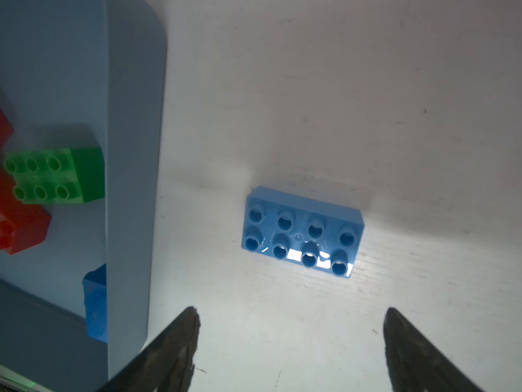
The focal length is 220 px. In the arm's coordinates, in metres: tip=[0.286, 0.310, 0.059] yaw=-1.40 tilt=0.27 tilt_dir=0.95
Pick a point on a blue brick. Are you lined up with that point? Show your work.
Blue brick: at (300, 230)
Where the gripper would land: (301, 256)
Offset right in the picture ≈ 0.002 m
Offset up in the picture ≈ 0.028 m
Picture right, in the arm's axes = (cos(yaw), sin(yaw)) = (cos(-1.40), sin(-1.40)) = (0.170, -0.985)
Picture up, in the arm's axes = (-sin(yaw), cos(yaw)) = (0.985, 0.170)
Move = offset right × picture right + offset up × picture up = 0.002 × (0.170, -0.985) + 0.028 × (0.985, 0.170) = (0.028, 0.003) m
Target = tip + move = (0.286, 0.310) + (0.028, 0.003) = (0.314, 0.313) m
Distance to move = √(0.028² + 0.003²) = 0.028 m
Lined up (within 0.02 m)? 0.028 ≥ 0.02, so no
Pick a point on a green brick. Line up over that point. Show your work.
Green brick: at (57, 176)
Where the gripper would land: (301, 256)
Offset right in the picture ≈ -0.153 m
Offset up in the picture ≈ 0.048 m
Picture right, in the arm's axes = (cos(yaw), sin(yaw)) = (cos(-1.40), sin(-1.40)) = (0.170, -0.985)
Picture up, in the arm's axes = (-sin(yaw), cos(yaw)) = (0.985, 0.170)
Move = offset right × picture right + offset up × picture up = -0.153 × (0.170, -0.985) + 0.048 × (0.985, 0.170) = (0.021, 0.159) m
Target = tip + move = (0.286, 0.310) + (0.021, 0.159) = (0.307, 0.469) m
Distance to move = √(0.021² + 0.159²) = 0.160 m
Lined up already (within 0.02 m)? 0.160 ≥ 0.02, so no
